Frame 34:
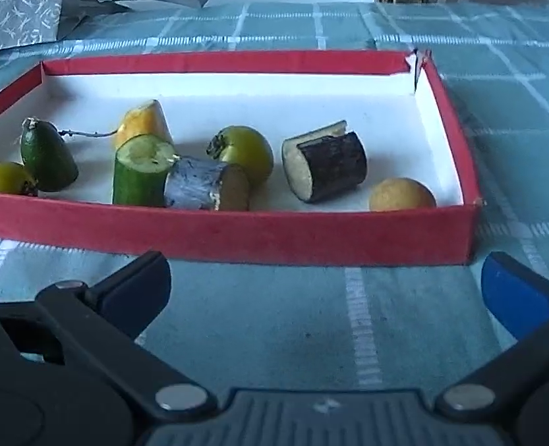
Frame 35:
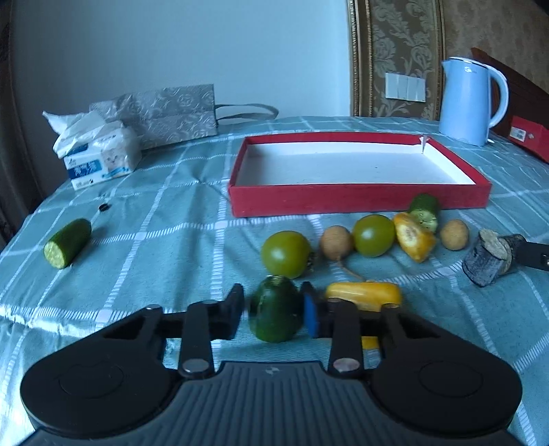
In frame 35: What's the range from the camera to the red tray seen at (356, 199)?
Approx. 23.9 cm
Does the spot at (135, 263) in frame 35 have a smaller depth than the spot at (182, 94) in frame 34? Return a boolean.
True
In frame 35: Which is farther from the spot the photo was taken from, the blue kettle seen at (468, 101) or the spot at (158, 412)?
The blue kettle seen at (468, 101)
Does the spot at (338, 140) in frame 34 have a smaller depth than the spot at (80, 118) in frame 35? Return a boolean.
True
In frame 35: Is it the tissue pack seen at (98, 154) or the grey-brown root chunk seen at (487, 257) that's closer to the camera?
The grey-brown root chunk
